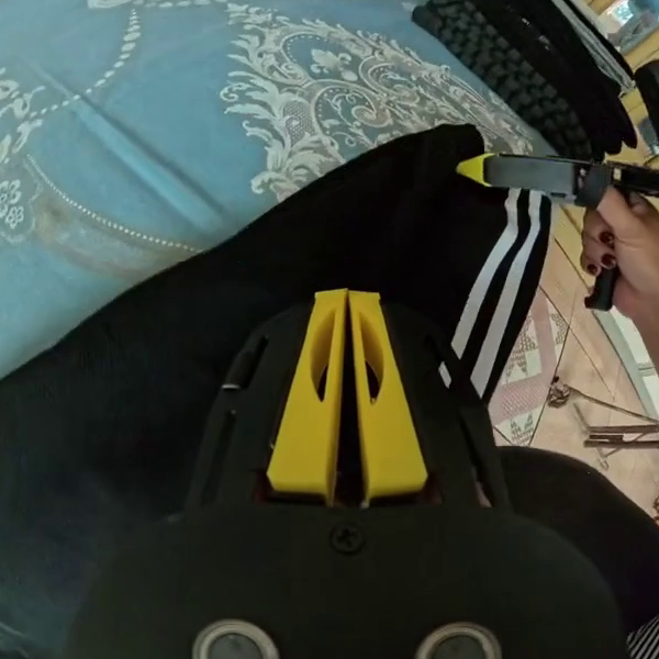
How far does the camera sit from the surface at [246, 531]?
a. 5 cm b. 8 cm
a.
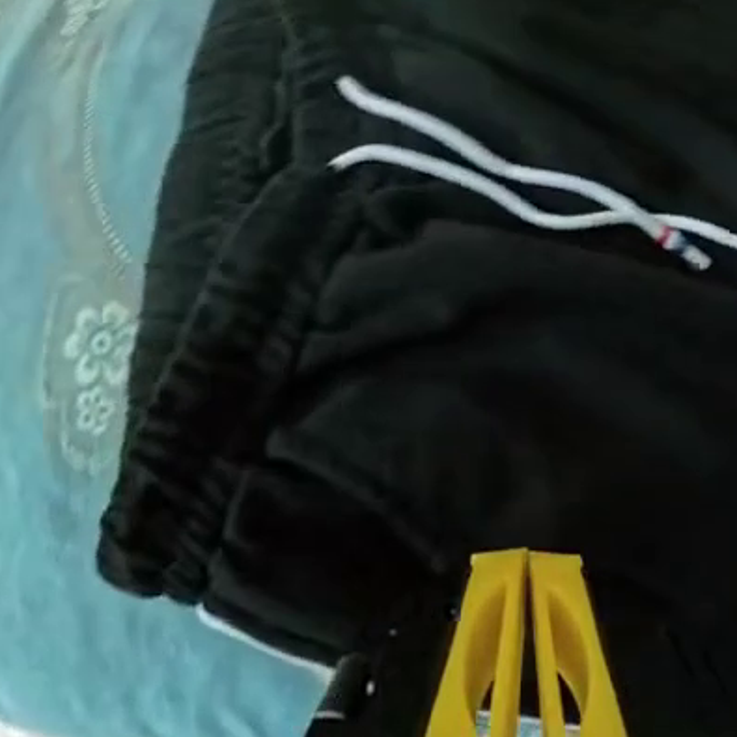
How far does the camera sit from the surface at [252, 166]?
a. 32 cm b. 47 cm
a.
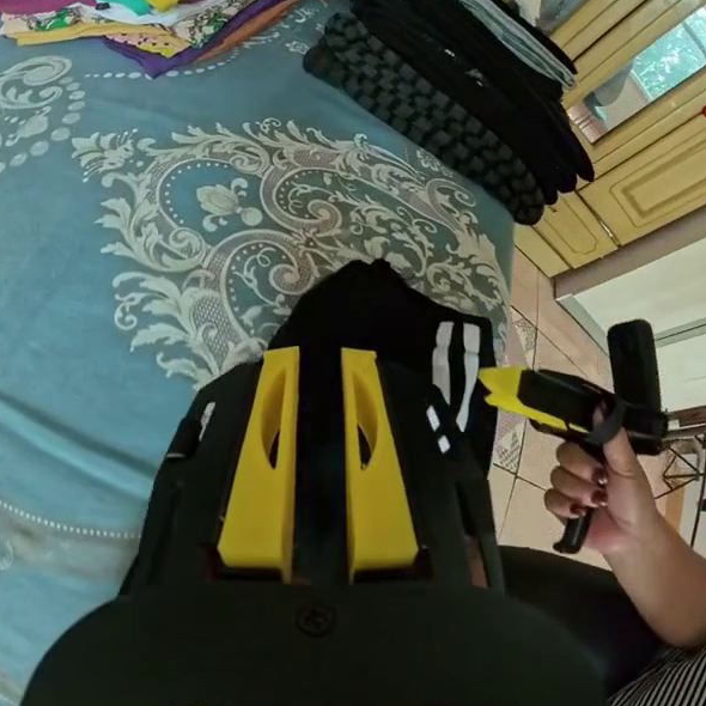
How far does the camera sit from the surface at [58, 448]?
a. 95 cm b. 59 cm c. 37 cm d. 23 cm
d.
